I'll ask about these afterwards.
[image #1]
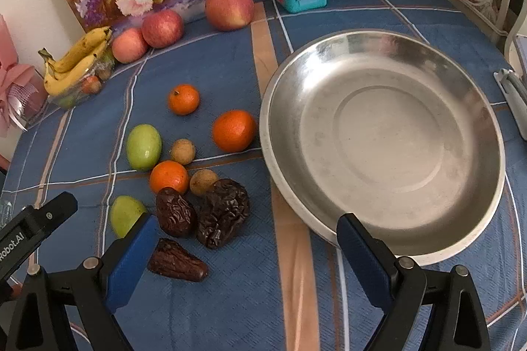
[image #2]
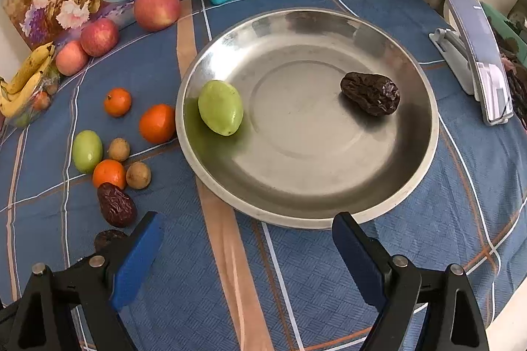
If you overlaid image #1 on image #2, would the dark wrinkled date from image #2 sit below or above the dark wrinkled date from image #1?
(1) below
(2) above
(2)
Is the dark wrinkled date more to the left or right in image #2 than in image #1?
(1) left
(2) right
(2)
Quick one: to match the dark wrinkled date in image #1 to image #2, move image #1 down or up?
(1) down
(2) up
(2)
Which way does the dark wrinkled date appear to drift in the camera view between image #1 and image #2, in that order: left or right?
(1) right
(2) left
(1)
